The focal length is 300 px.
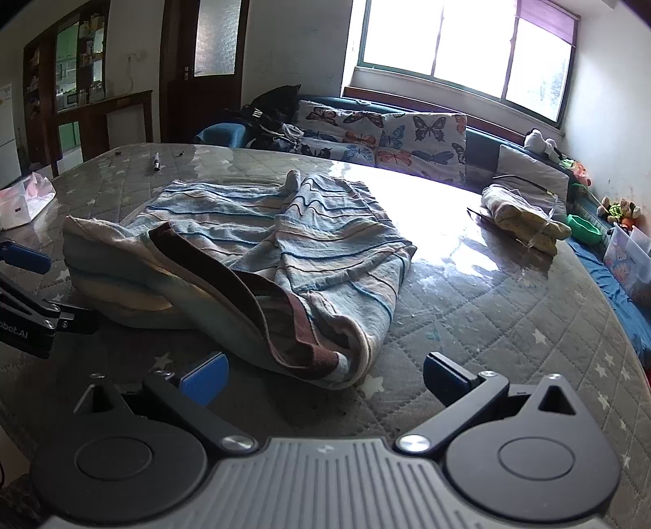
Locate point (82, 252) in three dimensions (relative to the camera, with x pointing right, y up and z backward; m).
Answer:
(-0.193, 0.024, -0.182)

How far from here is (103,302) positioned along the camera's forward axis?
8.02 inches

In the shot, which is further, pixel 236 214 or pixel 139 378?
pixel 236 214

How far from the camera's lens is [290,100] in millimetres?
1805

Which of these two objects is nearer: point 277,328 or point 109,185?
point 277,328

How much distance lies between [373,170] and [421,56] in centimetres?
254.2

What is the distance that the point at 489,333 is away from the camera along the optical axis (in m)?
0.27

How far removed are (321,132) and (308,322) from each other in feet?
6.26

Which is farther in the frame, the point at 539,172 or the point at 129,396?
the point at 539,172

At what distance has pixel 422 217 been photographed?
462 mm

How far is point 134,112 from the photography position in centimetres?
219.1

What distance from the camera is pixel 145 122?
224.9 cm

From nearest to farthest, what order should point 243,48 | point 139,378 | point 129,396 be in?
point 129,396, point 139,378, point 243,48

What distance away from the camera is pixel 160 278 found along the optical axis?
215mm

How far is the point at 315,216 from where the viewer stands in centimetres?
40.5

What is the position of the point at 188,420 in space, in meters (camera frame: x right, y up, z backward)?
(-0.034, -0.034, -0.063)

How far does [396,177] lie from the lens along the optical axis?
613 mm

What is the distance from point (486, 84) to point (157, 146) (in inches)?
113.56

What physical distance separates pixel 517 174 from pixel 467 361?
80.63 inches

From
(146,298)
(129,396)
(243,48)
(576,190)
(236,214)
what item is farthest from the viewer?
(243,48)

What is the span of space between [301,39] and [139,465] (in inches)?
96.63

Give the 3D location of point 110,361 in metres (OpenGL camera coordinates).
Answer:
(-0.174, -0.065, -0.194)

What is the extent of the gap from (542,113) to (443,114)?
1.55m
